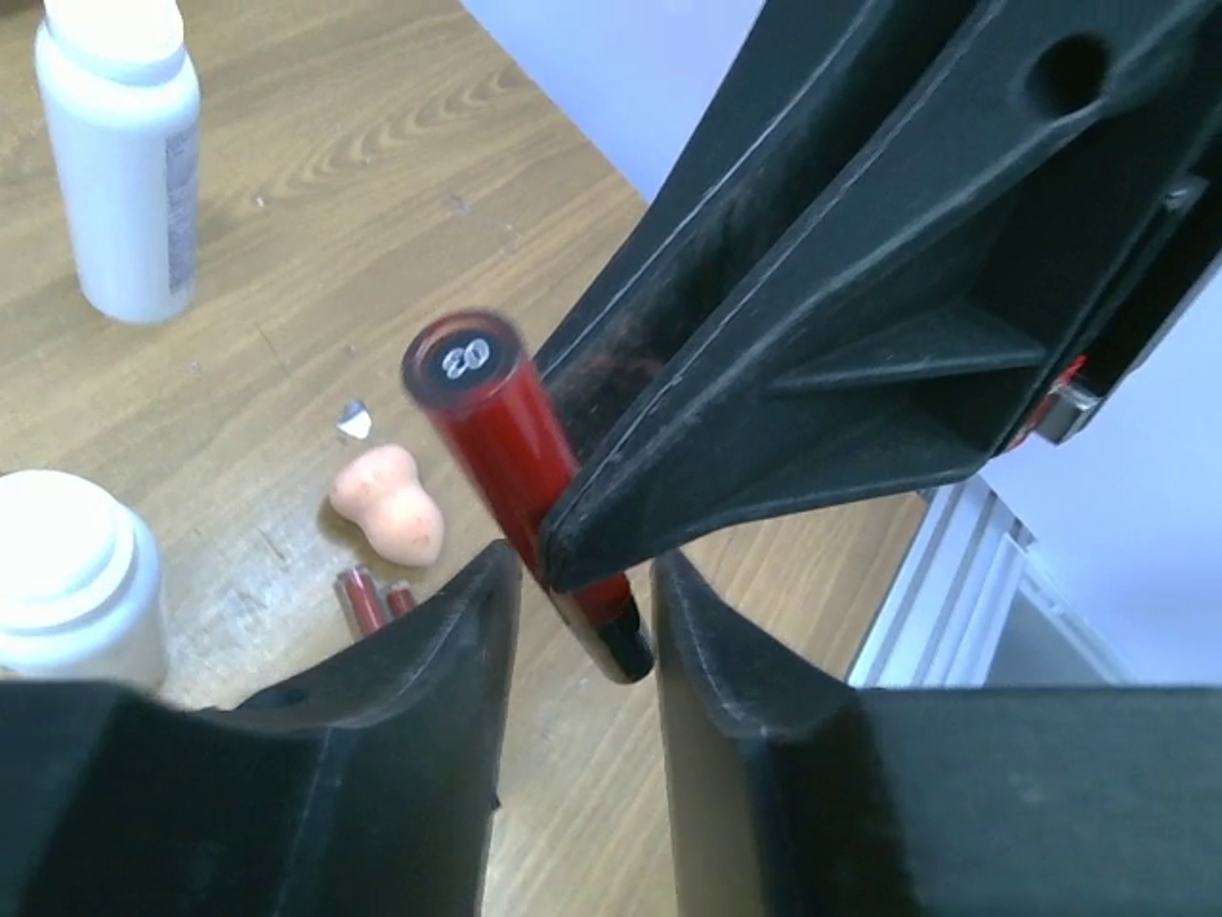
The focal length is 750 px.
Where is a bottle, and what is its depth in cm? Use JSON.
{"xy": [111, 62], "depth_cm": 21.5}
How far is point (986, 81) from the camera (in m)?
0.082
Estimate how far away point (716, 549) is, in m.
0.428
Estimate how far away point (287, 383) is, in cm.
34.4
